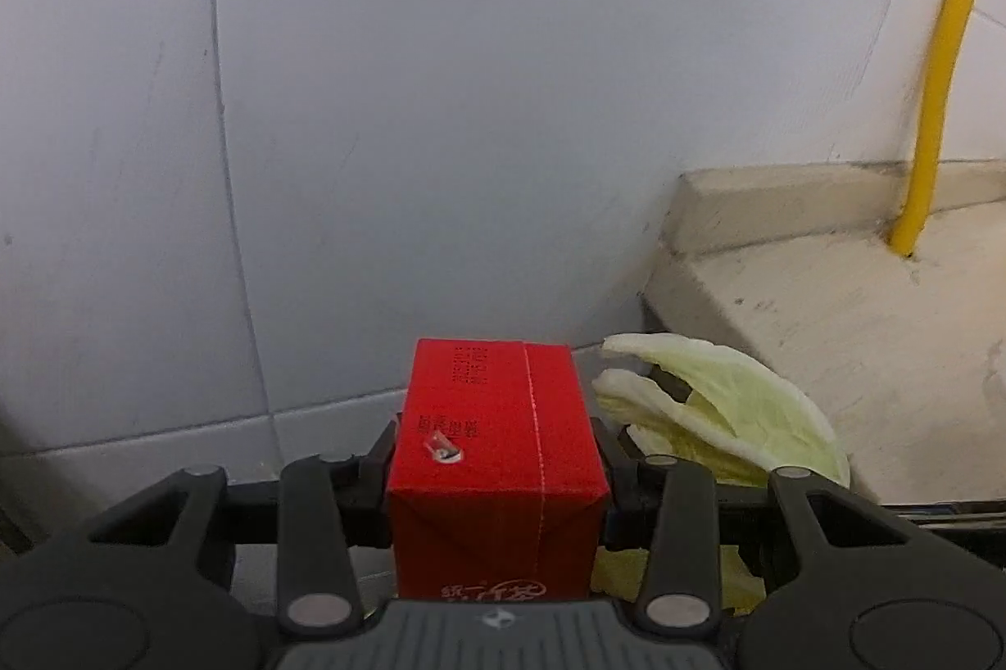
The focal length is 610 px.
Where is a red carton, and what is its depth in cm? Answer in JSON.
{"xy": [497, 441], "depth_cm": 10.8}
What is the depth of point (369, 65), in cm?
19.4
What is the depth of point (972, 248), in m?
0.383
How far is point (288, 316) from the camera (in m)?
0.252
